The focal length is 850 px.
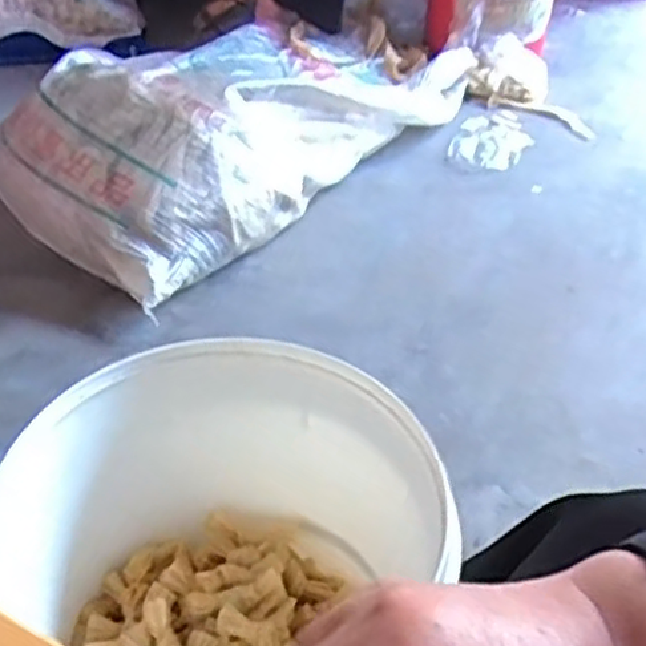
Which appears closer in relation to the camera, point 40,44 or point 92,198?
point 92,198

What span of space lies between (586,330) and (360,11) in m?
1.076

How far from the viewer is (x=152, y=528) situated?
75.3cm

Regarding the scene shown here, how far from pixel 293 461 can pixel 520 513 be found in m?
0.377

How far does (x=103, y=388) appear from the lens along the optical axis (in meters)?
0.632

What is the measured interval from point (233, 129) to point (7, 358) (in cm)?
46.1

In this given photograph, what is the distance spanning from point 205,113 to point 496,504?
704 millimetres

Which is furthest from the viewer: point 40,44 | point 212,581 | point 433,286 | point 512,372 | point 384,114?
point 40,44

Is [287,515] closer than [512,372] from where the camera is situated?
Yes

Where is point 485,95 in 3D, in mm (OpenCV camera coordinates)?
(345, -483, 1801)

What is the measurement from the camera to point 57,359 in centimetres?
116.9

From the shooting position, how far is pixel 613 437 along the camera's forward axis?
106.9cm

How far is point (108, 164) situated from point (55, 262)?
0.180 meters

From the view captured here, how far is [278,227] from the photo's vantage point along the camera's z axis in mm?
1350

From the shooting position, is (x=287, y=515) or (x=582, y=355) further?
(x=582, y=355)

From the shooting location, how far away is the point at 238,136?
1.277 metres

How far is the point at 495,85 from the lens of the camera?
1.804 metres

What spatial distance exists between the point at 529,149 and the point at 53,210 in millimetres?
897

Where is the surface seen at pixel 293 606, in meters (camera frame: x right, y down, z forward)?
(-0.026, 0.243, 0.730)

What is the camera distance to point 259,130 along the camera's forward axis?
4.284 feet

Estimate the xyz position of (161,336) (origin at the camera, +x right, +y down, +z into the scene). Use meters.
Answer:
(-0.226, 0.019, 1.195)

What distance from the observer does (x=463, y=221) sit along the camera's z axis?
56.72 inches

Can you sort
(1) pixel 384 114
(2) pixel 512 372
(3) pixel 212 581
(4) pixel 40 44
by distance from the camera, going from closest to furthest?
(3) pixel 212 581
(2) pixel 512 372
(1) pixel 384 114
(4) pixel 40 44
